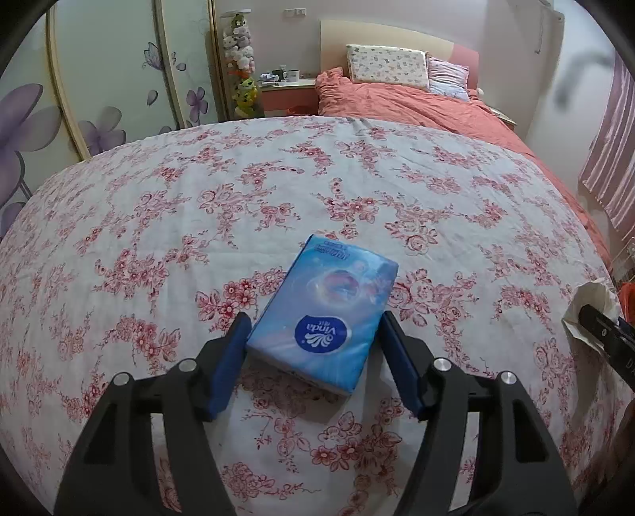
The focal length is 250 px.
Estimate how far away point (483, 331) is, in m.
0.118
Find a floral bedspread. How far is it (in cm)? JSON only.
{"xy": [135, 255], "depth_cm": 15.4}
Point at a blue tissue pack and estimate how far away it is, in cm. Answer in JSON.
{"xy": [316, 328], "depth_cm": 10.1}
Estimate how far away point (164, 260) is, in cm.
15.1
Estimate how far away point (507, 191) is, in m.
0.213
